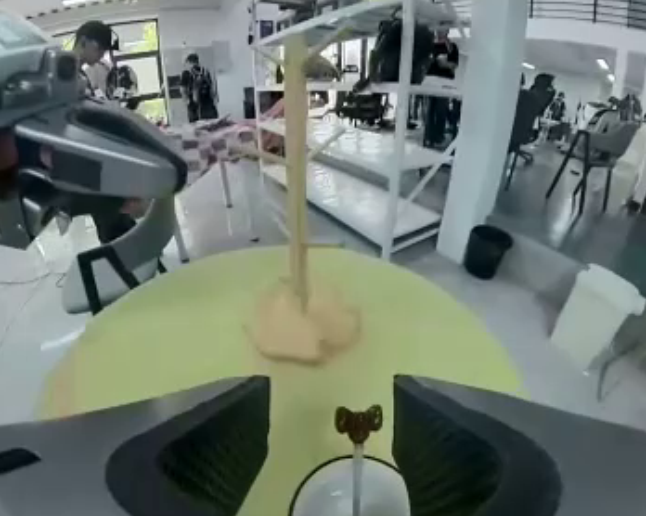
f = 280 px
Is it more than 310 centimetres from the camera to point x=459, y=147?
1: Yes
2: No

2

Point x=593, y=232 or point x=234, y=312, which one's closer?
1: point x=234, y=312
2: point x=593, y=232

1

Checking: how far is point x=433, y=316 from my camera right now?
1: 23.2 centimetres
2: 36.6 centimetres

2

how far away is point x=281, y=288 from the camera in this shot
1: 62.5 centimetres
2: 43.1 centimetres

2

